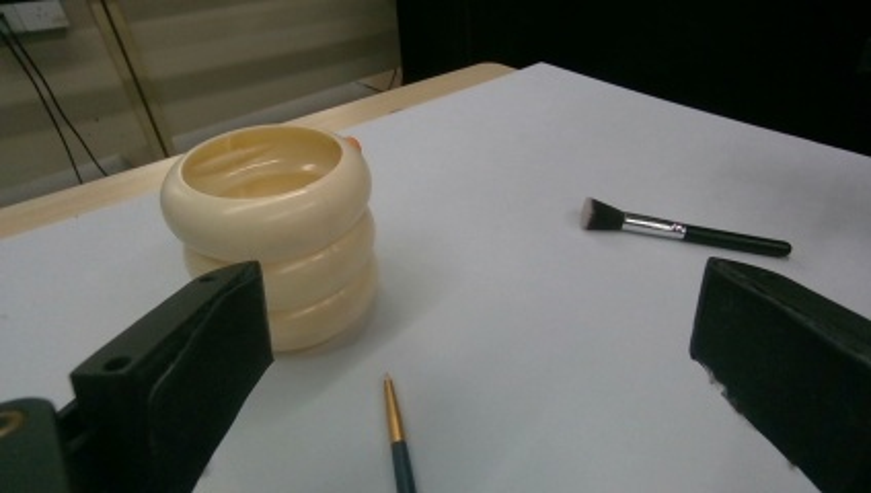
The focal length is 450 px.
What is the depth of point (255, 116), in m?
1.56
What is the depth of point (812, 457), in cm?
6.7
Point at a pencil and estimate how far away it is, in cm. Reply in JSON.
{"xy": [395, 436], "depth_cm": 20.8}
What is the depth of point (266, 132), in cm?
25.3
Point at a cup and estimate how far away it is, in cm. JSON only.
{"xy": [270, 233], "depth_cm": 19.8}
